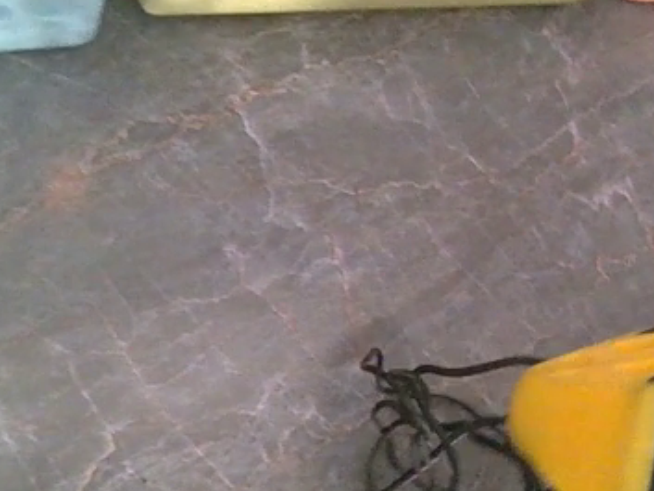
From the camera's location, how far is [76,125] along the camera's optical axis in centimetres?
22.0

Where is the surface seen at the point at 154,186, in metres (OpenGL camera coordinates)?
(-0.052, 0.018, -0.222)

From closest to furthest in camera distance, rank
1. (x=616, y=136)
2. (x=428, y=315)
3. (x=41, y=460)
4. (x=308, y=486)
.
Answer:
(x=41, y=460)
(x=308, y=486)
(x=428, y=315)
(x=616, y=136)

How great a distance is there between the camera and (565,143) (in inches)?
11.45

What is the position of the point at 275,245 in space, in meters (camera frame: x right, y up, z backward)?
(-0.016, 0.000, -0.230)

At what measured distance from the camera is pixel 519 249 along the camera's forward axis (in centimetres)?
26.4

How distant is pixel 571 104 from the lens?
0.981 feet

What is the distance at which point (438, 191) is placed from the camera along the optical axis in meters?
0.26

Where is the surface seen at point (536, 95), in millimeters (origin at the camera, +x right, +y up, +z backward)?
(84, 60, -293)

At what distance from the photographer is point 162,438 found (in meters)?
0.20

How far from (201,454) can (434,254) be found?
0.10 metres

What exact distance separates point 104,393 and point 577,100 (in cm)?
21.8

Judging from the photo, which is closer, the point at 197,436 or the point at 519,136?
the point at 197,436

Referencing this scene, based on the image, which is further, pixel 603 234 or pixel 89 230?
pixel 603 234

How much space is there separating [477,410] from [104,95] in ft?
0.51

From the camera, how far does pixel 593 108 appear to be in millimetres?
303

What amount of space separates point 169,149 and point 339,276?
0.07 meters

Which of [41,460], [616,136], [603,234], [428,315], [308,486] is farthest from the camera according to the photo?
[616,136]

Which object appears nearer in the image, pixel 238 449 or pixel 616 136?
pixel 238 449

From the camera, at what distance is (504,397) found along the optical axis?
241 mm

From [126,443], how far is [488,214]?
147mm

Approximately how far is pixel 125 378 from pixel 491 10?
0.680 feet

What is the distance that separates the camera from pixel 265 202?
0.766ft
